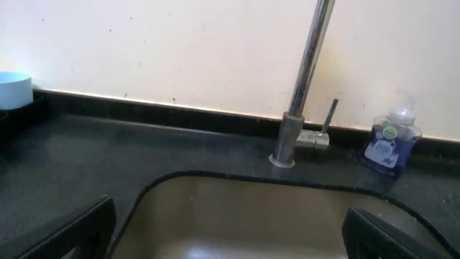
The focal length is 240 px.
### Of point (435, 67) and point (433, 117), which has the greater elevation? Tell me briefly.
It's point (435, 67).

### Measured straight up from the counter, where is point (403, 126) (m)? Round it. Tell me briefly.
It's 0.09 metres up.

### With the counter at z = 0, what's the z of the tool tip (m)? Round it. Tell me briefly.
The tips are 0.17 metres up.

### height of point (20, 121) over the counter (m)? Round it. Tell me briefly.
Its height is 0.02 metres.

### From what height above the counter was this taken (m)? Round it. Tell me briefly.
It's 0.25 metres up.

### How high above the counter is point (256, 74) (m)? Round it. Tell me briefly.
It's 0.13 metres up.

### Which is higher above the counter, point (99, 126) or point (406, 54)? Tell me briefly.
Point (406, 54) is higher.

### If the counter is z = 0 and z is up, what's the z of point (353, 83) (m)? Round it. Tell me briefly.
Its height is 0.13 metres.

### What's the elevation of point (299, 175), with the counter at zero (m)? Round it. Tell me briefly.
Its height is 0.00 metres.

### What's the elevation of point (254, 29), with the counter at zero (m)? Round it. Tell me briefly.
It's 0.21 metres up.

